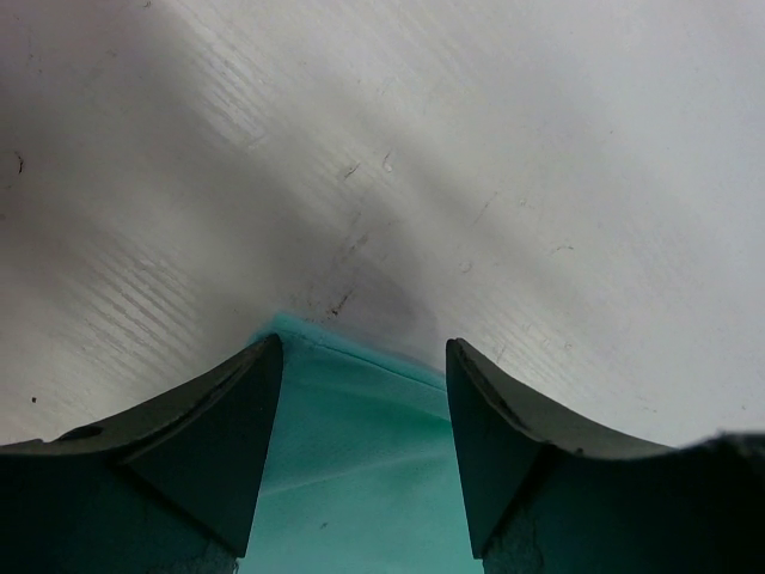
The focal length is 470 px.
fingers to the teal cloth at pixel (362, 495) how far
approximately 2.6 in
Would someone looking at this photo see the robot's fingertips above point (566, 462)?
yes
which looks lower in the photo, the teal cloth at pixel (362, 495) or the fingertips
the teal cloth at pixel (362, 495)
